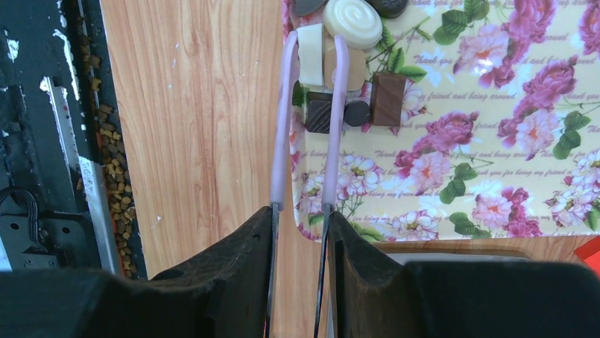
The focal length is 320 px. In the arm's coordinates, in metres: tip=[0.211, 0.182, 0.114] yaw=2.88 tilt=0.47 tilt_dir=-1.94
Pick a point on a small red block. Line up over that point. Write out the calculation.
Small red block: pixel (598, 253)
Where the gripper would land: (299, 154)
Gap right in the picture ≈ 0.253 m
Gap up in the picture ≈ -0.093 m
Picture right, in the arm's axes = (cos(yaw), sin(yaw)) = (cos(2.88), sin(2.88)) = (-0.966, 0.259)
Picture up, in the arm's axes = (-sin(yaw), cos(yaw)) = (-0.259, -0.966)
Move = gap right · picture right + gap up · picture up = 0.253 · (-0.966, 0.259) + (-0.093) · (-0.259, -0.966) = (-0.220, 0.155) m
New position = tip + move = (0.211, 0.182) + (-0.220, 0.155) = (-0.009, 0.337) m
Length of the move = √((-0.220)² + 0.155²) = 0.269 m
Lined up already (within 0.02 m)? 0.269 ≥ 0.02, so no
